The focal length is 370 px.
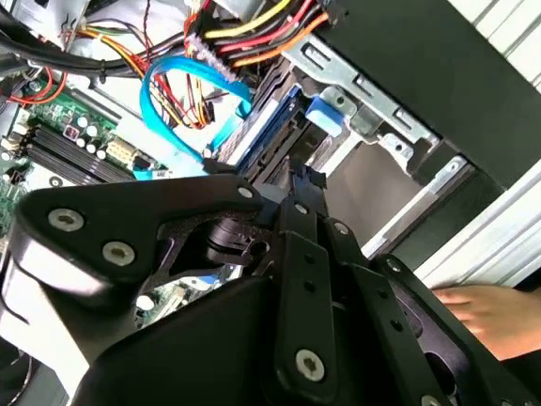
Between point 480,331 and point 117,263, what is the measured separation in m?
0.433

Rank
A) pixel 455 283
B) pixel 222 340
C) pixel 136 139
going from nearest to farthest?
pixel 222 340 < pixel 136 139 < pixel 455 283

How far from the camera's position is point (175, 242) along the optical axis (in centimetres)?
9.7

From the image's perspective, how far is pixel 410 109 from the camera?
0.491ft

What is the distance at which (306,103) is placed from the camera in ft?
0.556

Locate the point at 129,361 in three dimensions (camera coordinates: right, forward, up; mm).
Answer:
(-22, 57, -25)

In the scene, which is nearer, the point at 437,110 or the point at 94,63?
the point at 437,110

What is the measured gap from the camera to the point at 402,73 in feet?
0.468

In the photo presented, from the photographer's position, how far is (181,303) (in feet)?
1.309

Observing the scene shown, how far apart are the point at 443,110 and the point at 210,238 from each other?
107 mm

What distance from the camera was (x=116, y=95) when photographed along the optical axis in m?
0.311

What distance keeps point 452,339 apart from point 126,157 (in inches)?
11.36

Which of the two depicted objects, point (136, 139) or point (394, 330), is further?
point (136, 139)

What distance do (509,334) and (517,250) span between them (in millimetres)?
93

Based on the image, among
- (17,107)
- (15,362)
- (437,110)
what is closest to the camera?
(437,110)

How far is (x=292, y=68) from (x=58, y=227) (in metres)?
0.149

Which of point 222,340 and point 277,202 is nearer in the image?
point 222,340

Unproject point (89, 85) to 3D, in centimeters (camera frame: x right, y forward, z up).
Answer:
(-14.8, 30.5, 9.6)

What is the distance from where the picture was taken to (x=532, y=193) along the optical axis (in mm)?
365

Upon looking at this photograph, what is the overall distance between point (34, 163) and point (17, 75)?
8.1 centimetres

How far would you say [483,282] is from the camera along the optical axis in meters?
0.422

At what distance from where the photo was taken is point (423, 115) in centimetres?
15.0

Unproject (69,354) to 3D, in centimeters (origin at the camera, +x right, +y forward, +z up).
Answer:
(-3.6, 6.5, -2.7)
